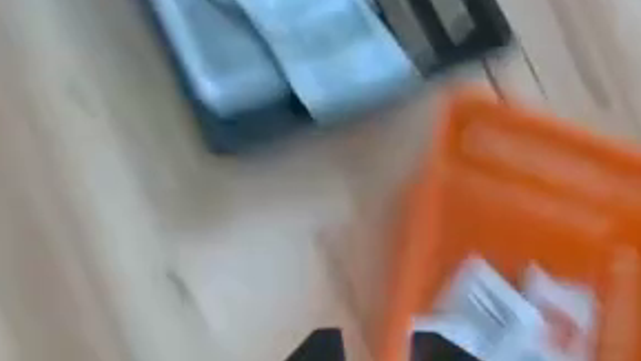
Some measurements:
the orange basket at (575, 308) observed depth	27.4 cm
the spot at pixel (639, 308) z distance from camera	26.6 cm
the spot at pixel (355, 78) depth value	26.8 cm
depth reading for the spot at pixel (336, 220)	26.5 cm
